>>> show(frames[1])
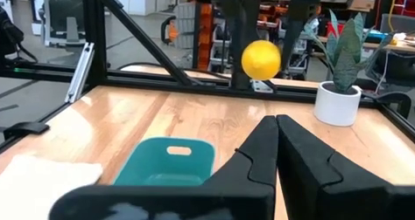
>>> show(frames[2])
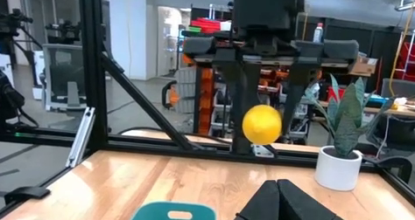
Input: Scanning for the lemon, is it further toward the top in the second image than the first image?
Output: no
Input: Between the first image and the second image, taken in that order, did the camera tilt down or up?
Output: up
